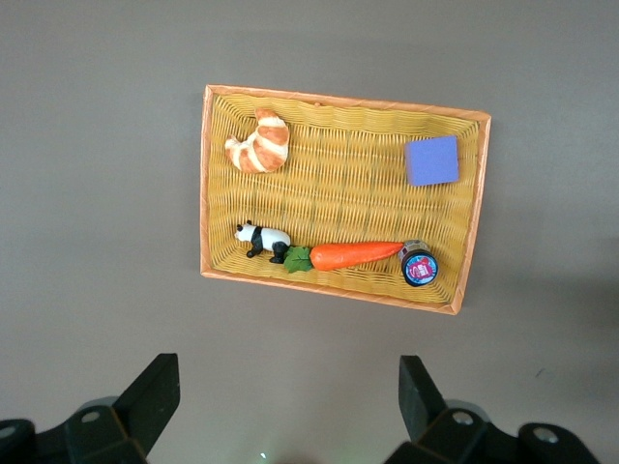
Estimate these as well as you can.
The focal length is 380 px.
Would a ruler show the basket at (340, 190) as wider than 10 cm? Yes
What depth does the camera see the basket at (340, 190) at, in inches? That's 23.2 in.
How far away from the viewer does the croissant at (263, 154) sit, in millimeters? That's 545 mm.
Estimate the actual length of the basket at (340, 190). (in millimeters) I'd guess 398 mm.
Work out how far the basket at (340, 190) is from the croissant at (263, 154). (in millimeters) Around 133 mm.
